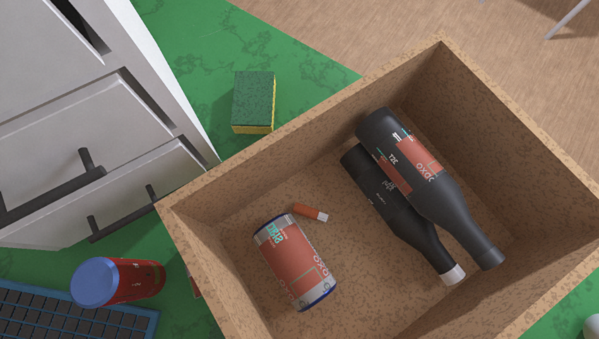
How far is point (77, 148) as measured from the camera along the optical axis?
0.292 metres

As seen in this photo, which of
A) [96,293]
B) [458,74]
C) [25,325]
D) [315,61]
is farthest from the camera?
[315,61]

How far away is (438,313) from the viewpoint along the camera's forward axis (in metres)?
0.412

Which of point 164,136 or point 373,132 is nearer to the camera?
point 164,136

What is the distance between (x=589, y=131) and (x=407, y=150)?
161.4 cm

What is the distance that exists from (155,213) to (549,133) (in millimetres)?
1697

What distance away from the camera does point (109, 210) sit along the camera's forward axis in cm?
42.4

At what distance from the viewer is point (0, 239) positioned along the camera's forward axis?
348mm

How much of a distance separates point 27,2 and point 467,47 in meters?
1.814

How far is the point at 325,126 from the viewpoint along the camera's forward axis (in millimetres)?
398

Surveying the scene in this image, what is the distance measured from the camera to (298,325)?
437 mm

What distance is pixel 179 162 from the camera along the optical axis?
41.7cm

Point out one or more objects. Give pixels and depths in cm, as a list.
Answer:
- bottle [400,212]: 43.0 cm
- can [115,281]: 33.4 cm
- plug [309,212]: 47.2 cm
- sponge [253,102]: 51.0 cm

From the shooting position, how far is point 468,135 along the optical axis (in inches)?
17.19

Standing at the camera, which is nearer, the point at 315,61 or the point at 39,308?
the point at 39,308

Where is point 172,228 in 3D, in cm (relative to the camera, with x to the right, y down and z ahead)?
(-12.9, 6.0, 31.4)

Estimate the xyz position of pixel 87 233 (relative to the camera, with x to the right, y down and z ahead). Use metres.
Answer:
(-0.308, 0.093, 0.450)

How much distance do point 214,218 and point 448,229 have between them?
1.023 ft
